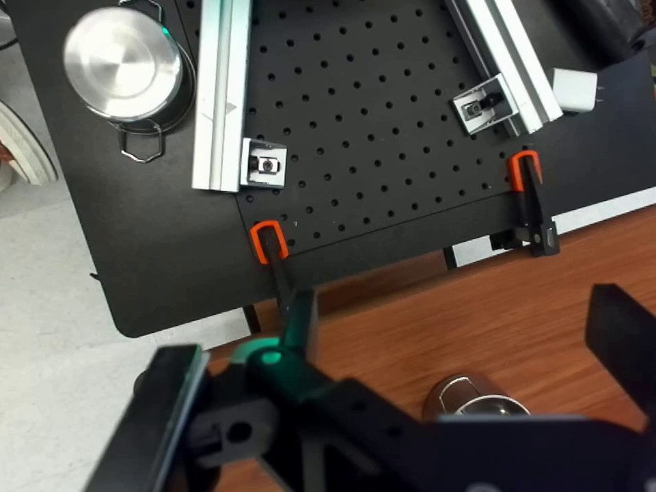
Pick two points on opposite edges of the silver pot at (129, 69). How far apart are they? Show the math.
True span ≈ 8.7 cm
Edge pixels: (86, 105), (182, 51)
Span in pixels = √((182 - 86)² + (105 - 51)²) = 110 px
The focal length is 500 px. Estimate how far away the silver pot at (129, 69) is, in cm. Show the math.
Distance = focal length · true span / span in pixels = 500 · 8.7 / 110 = 39.5 cm
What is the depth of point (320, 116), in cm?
48.3
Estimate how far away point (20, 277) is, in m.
1.247
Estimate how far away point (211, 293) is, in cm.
49.2
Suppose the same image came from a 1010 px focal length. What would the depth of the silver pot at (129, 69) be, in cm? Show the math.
Distance = focal length · true span / span in pixels = 1010 · 8.7 / 110 = 79.9 cm
